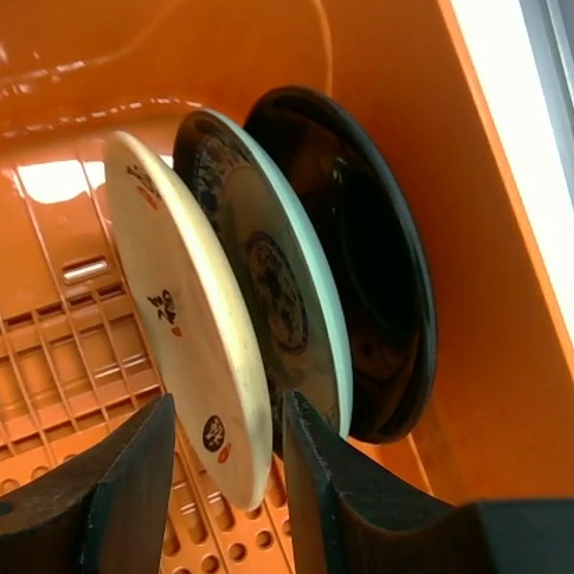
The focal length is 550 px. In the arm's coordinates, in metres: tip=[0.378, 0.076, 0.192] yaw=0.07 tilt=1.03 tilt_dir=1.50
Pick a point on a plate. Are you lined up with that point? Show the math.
Plate: at (181, 281)
Spot straight below the gripper: (212, 407)
Offset right in the picture ≈ -0.011 m
Offset up in the picture ≈ 0.040 m
Picture right, in the arm's axes = (cos(yaw), sin(yaw)) = (cos(0.07), sin(0.07)) = (0.998, 0.070)
Picture up, in the arm's axes = (-sin(yaw), cos(yaw)) = (-0.070, 0.998)
Move = offset right × picture right + offset up × picture up = -0.011 × (0.998, 0.070) + 0.040 × (-0.070, 0.998) = (-0.014, 0.039) m
Goal = tip + move = (0.378, 0.076) + (-0.014, 0.039) = (0.364, 0.115) m
Length of the move = √((-0.014)² + 0.039²) = 0.041 m
Lined up (within 0.02 m)? 0.041 ≥ 0.02, so no
